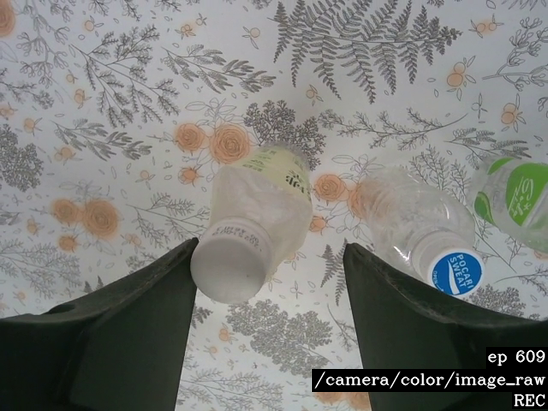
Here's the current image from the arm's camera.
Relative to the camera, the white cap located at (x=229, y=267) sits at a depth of 129mm.
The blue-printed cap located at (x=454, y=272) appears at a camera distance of 172mm.
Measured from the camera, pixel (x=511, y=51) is 280mm away.
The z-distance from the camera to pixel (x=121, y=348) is 74mm.
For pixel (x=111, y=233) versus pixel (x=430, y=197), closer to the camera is pixel (x=430, y=197).
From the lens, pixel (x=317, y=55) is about 300mm away.
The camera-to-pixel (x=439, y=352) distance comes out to 62mm.
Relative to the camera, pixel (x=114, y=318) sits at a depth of 70mm.
